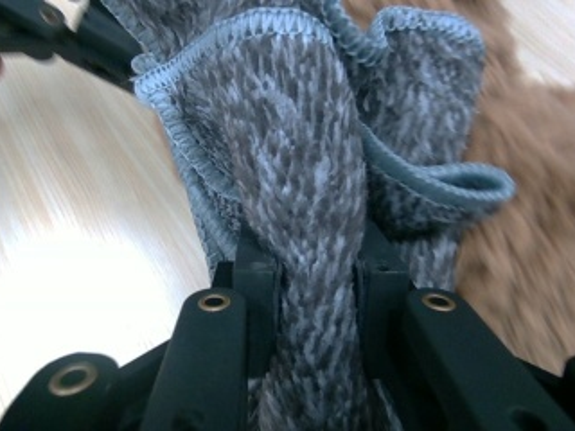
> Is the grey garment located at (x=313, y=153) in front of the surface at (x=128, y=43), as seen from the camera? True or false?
true
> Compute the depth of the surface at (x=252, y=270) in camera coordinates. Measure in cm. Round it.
About 7cm.
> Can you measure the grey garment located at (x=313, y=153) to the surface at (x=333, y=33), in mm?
That's roughly 28mm.
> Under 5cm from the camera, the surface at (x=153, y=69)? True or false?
false
